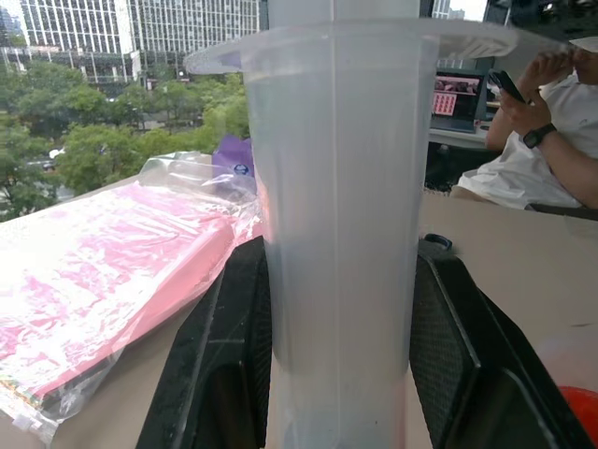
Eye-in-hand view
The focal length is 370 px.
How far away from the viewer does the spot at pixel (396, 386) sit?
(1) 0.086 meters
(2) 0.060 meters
(1) 0.086 meters
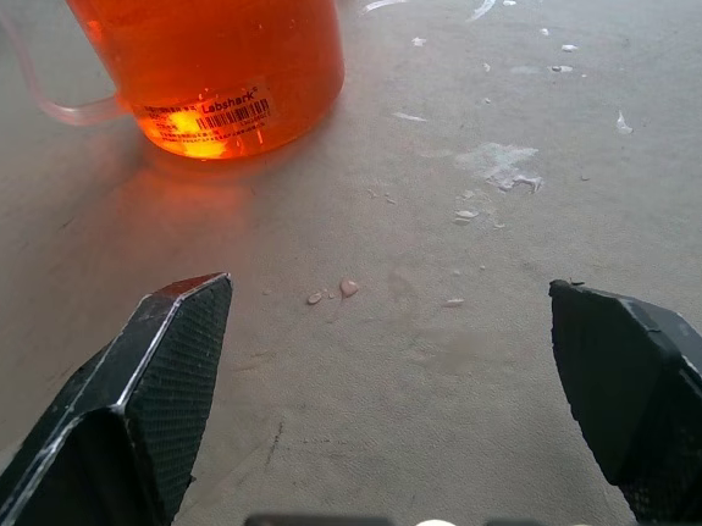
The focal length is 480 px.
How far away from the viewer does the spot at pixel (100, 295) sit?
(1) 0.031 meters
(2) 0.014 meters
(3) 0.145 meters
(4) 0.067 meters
(3) 0.145 meters
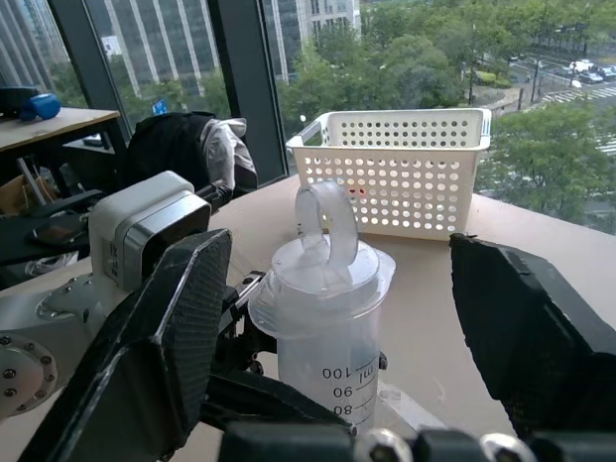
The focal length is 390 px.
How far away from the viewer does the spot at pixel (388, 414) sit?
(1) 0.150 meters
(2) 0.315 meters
(2) 0.315 meters
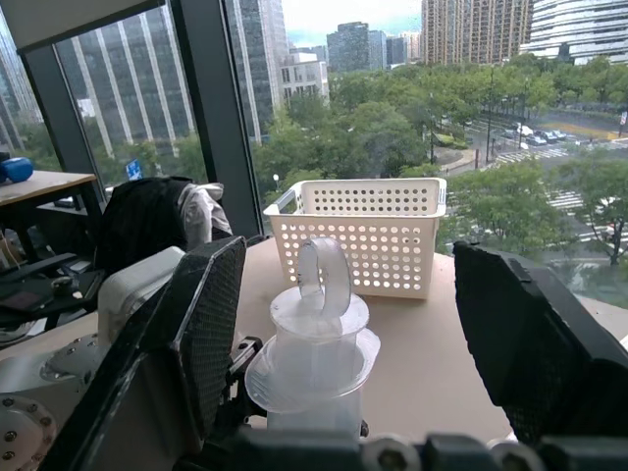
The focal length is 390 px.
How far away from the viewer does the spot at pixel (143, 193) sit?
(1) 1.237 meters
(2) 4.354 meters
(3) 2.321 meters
(1) 1.237 meters
